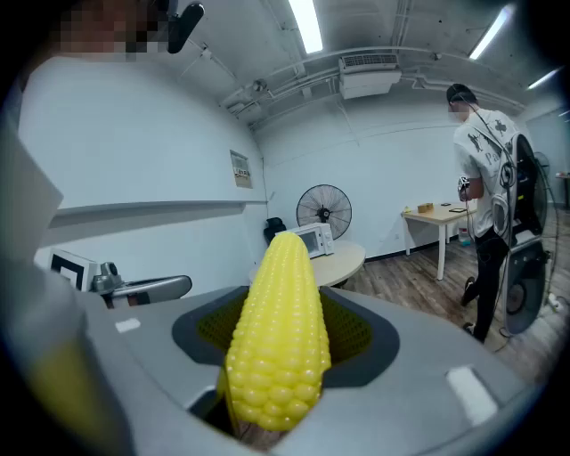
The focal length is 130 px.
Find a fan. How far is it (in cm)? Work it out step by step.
Location: (323, 206)
Edge pixels: (299, 199), (351, 219)
Apparent size = √((351 − 299)² + (219 − 199)²) = 56 px
Real size ≈ 76.7 cm
Distance from the camera = focal length × real size ÷ apparent size = 130 × 76.7 ÷ 56 = 178.1 cm
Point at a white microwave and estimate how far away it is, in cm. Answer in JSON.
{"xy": [314, 238], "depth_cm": 109.7}
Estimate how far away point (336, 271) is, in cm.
77.7
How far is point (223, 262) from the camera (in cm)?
143.6
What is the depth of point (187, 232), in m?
1.09
